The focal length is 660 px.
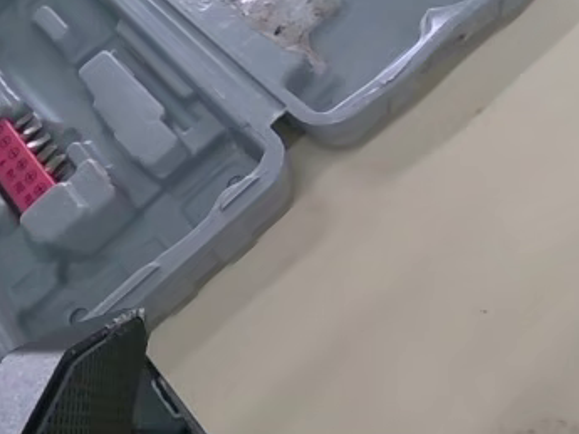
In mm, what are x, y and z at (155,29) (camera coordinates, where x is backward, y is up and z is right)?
(-259, 72, -51)

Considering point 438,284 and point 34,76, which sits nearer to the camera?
point 438,284

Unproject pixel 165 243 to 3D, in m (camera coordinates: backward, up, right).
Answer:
(-0.227, -0.009, -0.042)

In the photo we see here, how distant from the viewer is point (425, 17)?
22.2cm

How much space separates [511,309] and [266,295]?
0.078m

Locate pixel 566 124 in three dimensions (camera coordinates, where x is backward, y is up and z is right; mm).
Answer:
(-214, 30, 91)

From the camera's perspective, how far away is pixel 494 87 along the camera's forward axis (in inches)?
8.96

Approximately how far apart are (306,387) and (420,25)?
134 mm

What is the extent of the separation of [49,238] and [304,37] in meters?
0.117

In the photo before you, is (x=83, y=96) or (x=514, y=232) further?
(x=83, y=96)

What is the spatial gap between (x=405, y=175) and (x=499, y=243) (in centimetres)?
4.0

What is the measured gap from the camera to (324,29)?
250 mm

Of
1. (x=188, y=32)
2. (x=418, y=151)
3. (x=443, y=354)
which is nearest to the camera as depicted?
(x=443, y=354)

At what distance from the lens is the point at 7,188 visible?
9.72 inches

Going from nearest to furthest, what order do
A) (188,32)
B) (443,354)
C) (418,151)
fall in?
(443,354)
(418,151)
(188,32)

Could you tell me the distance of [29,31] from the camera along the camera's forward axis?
29.9 cm

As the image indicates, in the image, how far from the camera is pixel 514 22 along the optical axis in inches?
9.33

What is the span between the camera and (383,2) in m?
0.249

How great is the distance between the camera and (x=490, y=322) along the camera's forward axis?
0.193m

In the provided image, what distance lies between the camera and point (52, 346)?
81 mm

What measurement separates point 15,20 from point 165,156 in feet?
0.420

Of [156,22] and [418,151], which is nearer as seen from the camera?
[418,151]

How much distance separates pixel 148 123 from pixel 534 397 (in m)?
0.158
